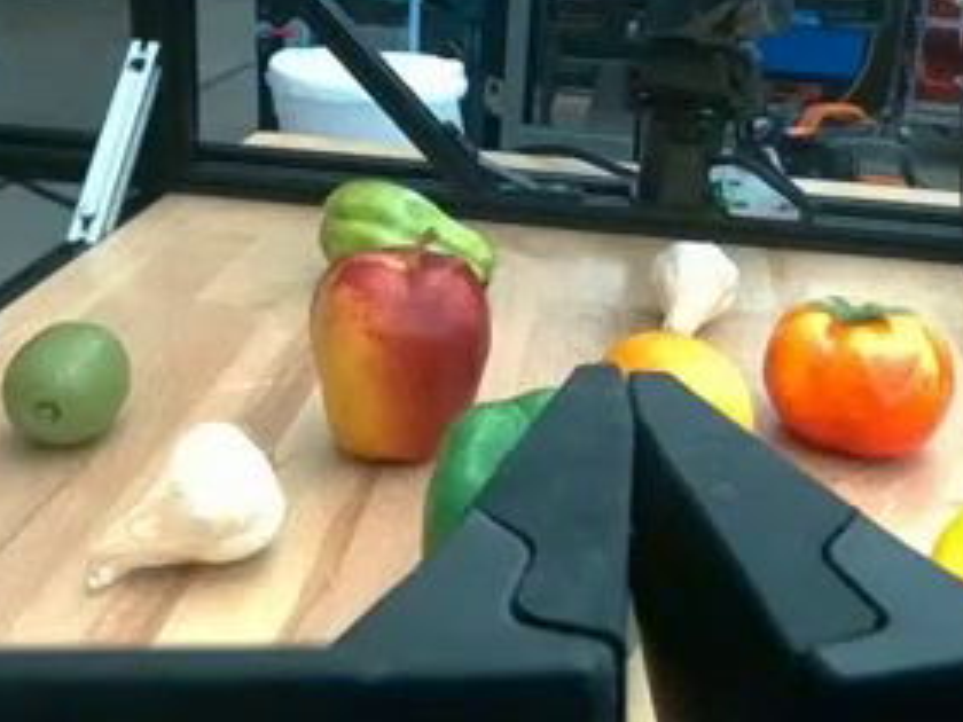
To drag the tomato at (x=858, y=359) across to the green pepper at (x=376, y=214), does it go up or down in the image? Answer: up
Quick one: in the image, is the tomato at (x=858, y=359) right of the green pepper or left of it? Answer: right
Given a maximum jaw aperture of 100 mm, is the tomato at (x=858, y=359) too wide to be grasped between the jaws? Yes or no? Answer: no
